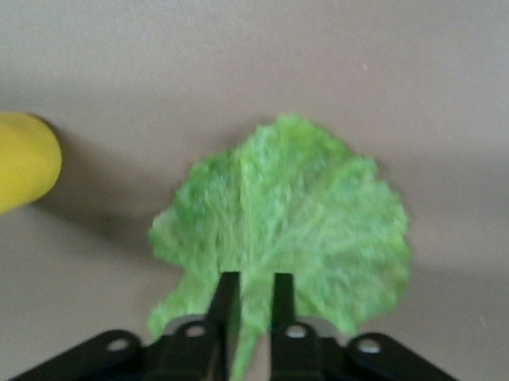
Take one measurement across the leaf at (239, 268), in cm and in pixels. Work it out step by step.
Physical span ≈ 14.9 cm
Edges: (149, 321), (386, 184)
Apparent span = sqrt((386 - 149)^2 + (321 - 184)^2) = 274 px
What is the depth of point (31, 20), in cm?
22.0
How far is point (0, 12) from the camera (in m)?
0.221
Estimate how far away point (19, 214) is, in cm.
23.8
